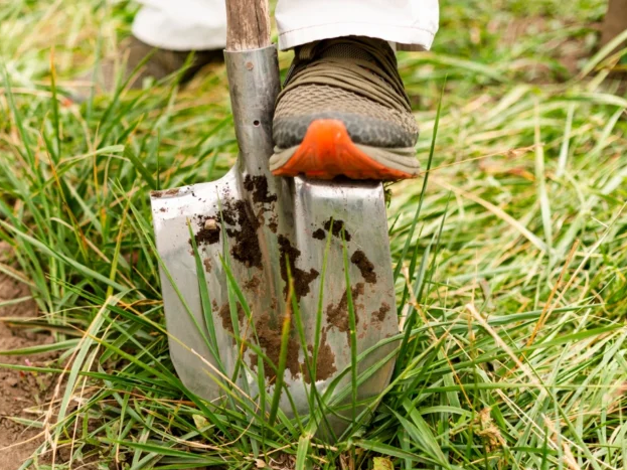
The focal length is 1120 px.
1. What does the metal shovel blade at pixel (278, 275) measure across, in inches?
approx. 8.3 in
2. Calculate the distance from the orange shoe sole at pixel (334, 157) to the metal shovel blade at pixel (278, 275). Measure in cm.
approx. 14.7 cm
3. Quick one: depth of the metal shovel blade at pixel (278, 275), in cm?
approx. 104.2 cm
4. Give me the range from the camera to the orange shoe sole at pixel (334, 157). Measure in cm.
approx. 93.2 cm
